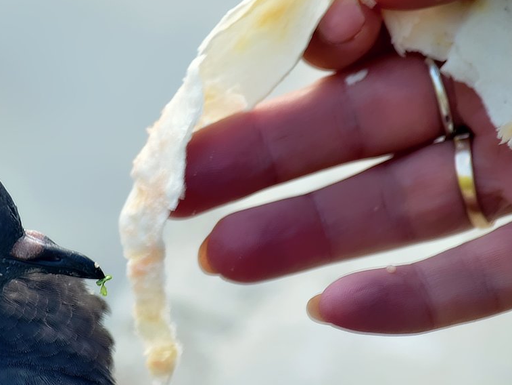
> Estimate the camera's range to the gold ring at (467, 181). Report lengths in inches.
It's roughly 10.6 inches from the lens.
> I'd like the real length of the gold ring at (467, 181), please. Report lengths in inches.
Roughly 0.8 inches.
